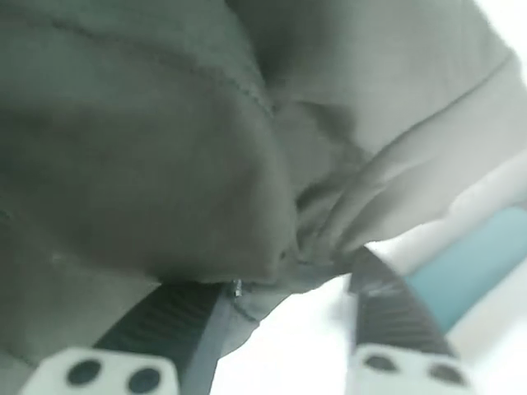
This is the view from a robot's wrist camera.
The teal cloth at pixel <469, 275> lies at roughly 126mm from the camera.
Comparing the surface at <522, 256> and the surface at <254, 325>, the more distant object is the surface at <254, 325>.
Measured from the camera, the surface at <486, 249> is 128mm away.
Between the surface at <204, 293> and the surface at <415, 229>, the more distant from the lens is the surface at <415, 229>.
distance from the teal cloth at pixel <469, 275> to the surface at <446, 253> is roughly 13mm
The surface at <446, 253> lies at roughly 137mm from the camera.
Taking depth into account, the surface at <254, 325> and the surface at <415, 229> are 71mm apart.
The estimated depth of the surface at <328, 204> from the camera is 130mm.
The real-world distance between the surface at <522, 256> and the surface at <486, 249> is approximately 11mm.
